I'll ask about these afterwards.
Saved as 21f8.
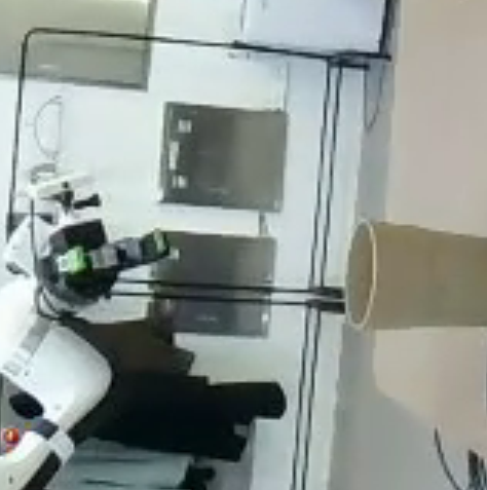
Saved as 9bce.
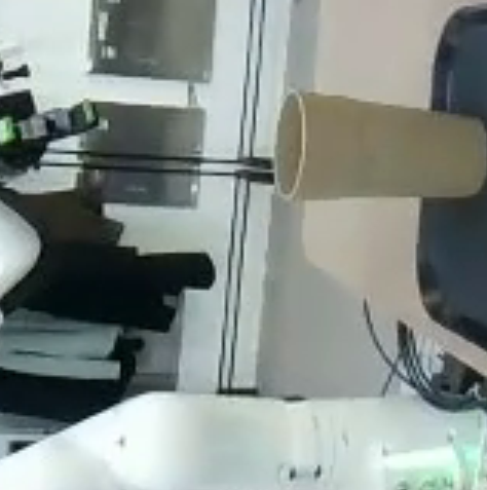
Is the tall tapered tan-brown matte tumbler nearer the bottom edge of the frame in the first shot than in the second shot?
Yes.

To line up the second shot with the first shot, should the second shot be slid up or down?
Down.

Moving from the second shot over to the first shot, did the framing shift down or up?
Up.

